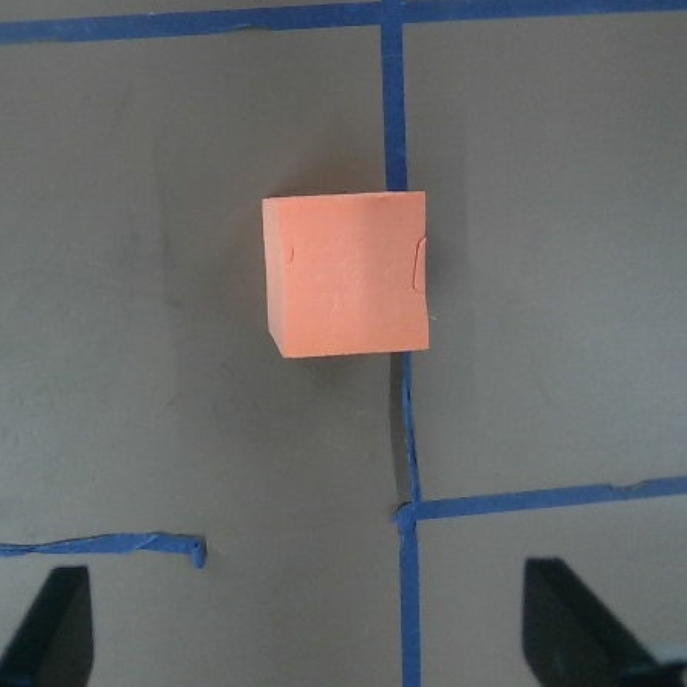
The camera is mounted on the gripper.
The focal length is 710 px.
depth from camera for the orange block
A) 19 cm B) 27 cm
B
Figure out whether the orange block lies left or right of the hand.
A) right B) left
A
